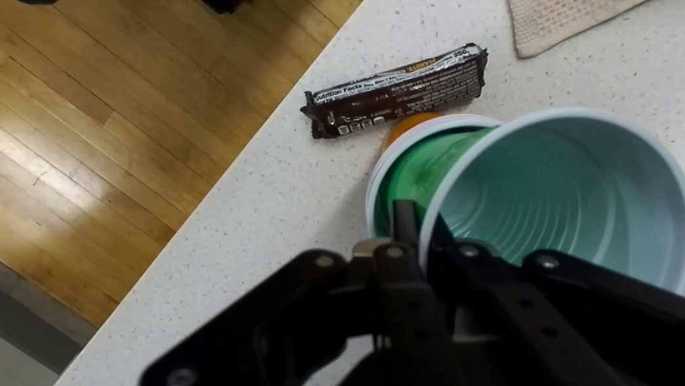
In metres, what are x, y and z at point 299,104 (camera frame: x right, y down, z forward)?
(-0.031, -0.064, 0.343)

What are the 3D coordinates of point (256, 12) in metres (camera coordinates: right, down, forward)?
(-0.197, -0.409, 1.072)

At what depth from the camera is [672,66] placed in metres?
0.34

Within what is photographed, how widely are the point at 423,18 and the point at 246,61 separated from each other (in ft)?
2.79

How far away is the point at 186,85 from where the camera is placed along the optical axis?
112.6 cm

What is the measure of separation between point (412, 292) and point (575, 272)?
4.4 cm

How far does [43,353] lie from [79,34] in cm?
85.6

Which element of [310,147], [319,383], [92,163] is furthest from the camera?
[92,163]

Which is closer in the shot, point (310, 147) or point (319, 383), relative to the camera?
point (319, 383)

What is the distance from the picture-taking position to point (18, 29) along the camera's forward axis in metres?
1.09

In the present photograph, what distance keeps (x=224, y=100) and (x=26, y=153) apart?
1.768 feet

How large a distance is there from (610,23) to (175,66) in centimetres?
98.9

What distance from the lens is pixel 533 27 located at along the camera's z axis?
1.070 ft

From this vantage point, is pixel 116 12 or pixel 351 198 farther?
pixel 116 12

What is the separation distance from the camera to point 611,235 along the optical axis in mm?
191

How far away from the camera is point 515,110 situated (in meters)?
0.35

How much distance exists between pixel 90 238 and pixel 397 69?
1.19 meters

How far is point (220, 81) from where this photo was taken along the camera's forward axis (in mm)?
1122

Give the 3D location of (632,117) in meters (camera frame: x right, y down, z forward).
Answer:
(0.208, -0.054, 0.352)

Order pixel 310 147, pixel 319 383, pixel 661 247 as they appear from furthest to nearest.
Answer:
1. pixel 310 147
2. pixel 661 247
3. pixel 319 383

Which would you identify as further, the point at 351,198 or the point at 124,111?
the point at 124,111

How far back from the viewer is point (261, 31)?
42.75 inches

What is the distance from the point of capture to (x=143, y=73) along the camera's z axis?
111.9 centimetres
